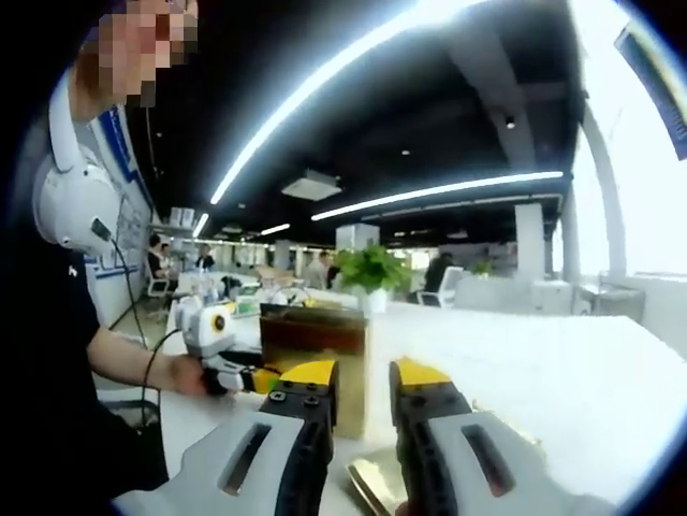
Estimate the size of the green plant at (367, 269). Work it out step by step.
Actual size ≈ 27.6 cm
Edges: (341, 274), (402, 263)
Size in the image = √((402 - 341)² + (274 - 263)²) = 62 px
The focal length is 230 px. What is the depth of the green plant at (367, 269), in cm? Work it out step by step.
Distance = focal length · actual size / size in the image = 230 · 27.6 / 62 = 102.4 cm
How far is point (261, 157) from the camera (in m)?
3.191
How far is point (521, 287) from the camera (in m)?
1.023
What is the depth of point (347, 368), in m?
0.218
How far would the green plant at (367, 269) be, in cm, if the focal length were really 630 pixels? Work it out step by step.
Distance = focal length · actual size / size in the image = 630 · 27.6 / 62 = 280.5 cm
